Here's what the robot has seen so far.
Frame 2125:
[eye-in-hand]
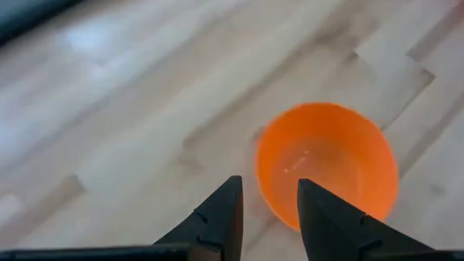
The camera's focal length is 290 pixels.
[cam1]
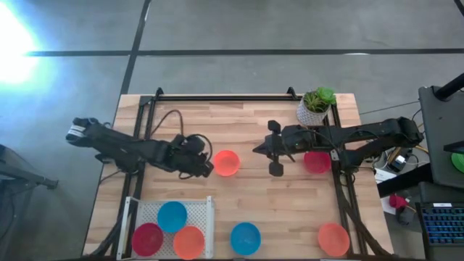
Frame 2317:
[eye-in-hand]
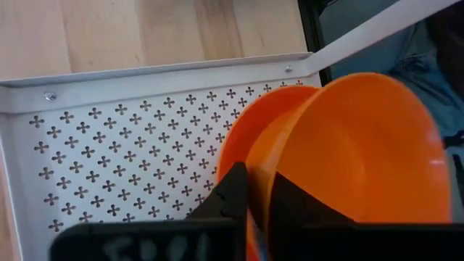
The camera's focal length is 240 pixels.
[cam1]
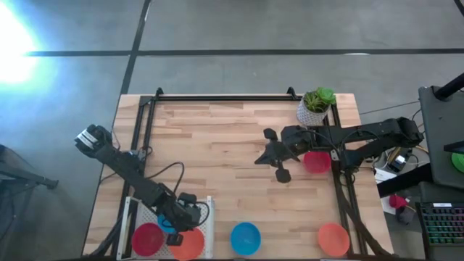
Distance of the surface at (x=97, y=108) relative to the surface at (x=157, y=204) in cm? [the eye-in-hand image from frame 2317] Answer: Straight line: 7.5 cm.
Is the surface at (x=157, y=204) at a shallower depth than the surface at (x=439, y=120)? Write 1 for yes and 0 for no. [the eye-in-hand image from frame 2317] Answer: 1
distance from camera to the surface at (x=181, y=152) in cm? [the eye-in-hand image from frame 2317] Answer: 16.7 cm.
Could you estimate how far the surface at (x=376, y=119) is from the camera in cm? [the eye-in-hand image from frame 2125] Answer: Somewhere near 29.7 cm.
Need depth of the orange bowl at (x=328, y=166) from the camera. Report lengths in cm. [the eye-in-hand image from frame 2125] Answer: It's roughly 27.4 cm from the lens.
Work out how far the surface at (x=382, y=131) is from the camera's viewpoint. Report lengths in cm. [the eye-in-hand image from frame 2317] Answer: About 13.0 cm from the camera.
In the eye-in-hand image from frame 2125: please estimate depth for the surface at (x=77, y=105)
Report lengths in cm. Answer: 30.9 cm or so.
